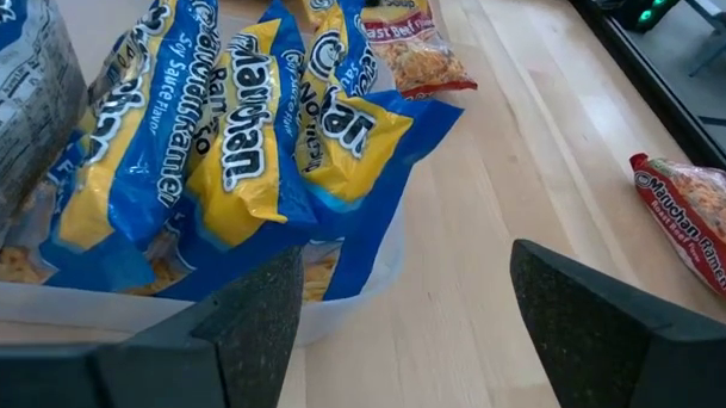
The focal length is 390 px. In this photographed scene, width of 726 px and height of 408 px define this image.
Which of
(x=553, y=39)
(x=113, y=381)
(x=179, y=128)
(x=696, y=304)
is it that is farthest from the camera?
(x=553, y=39)

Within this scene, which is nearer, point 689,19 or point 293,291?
point 293,291

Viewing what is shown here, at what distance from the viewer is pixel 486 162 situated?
299 mm

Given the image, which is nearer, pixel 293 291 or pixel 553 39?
pixel 293 291

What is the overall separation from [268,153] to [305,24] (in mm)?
251

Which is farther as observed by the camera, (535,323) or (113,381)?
(535,323)

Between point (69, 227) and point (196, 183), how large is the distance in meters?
0.037

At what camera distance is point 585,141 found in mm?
350

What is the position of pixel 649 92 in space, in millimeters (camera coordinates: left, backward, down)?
(-314, -418, -122)

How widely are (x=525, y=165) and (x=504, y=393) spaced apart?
0.178 m

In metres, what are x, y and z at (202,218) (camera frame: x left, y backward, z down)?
(0.054, -0.130, 0.005)

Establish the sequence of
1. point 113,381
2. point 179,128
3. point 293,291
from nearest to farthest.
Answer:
point 113,381
point 293,291
point 179,128

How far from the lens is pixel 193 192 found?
13.2cm

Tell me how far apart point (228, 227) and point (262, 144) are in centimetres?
3.0

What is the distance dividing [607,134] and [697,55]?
10.385ft

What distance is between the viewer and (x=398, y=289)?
218mm

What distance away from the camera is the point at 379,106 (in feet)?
0.416

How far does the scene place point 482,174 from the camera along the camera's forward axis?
29.0 centimetres

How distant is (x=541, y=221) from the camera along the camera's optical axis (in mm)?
278

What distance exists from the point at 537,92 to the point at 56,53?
1.225 ft

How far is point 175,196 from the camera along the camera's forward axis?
0.387 ft

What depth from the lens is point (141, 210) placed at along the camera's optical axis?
0.332 feet

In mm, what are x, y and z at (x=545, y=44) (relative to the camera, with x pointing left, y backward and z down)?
(-210, -440, -183)
